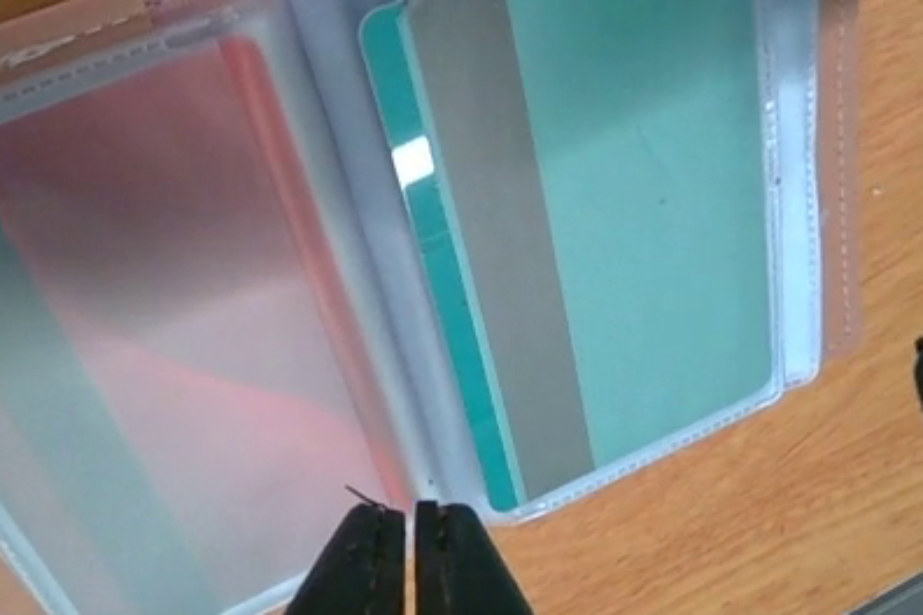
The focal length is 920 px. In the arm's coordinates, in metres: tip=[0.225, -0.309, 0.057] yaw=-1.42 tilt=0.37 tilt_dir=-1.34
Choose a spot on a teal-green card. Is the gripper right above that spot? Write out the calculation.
Teal-green card: at (569, 99)
Where the gripper would land: (311, 358)
Offset right in the image ≈ 0.035 m
Offset up in the image ≈ 0.036 m
Image right, in the arm's axes = (cos(yaw), sin(yaw)) = (cos(-1.42), sin(-1.42)) = (0.150, -0.989)
Image up, in the arm's axes = (-sin(yaw), cos(yaw)) = (0.989, 0.150)
Move = offset right × image right + offset up × image up = 0.035 × (0.150, -0.989) + 0.036 × (0.989, 0.150) = (0.041, -0.029) m
Goal = tip + move = (0.225, -0.309) + (0.041, -0.029) = (0.266, -0.338) m
Length of the move = √(0.041² + (-0.029)²) = 0.050 m
Lined up (within 0.02 m)? 0.050 ≥ 0.02, so no
